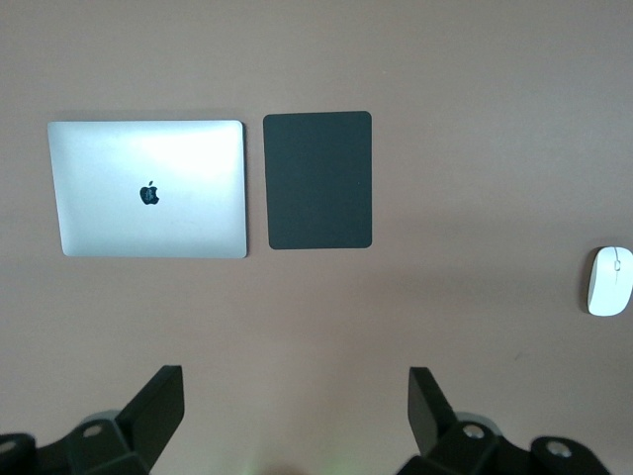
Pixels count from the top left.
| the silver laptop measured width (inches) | 8 |
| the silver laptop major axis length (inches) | 12 |
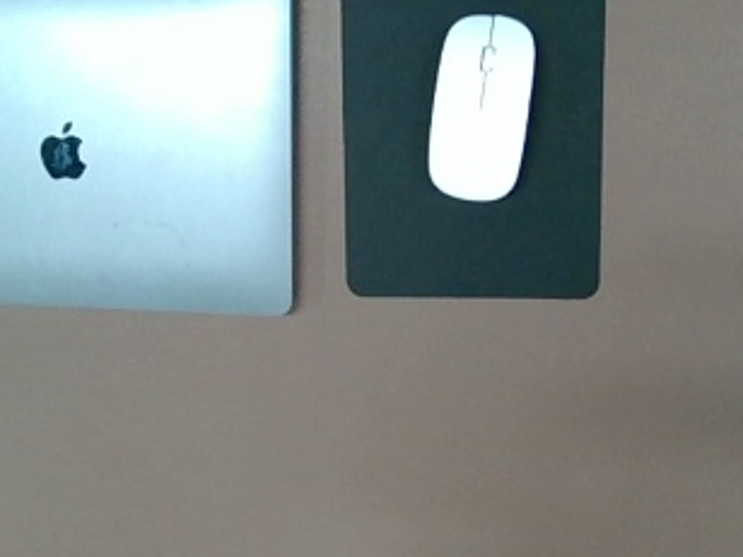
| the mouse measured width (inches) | 2 |
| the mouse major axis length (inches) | 5 |
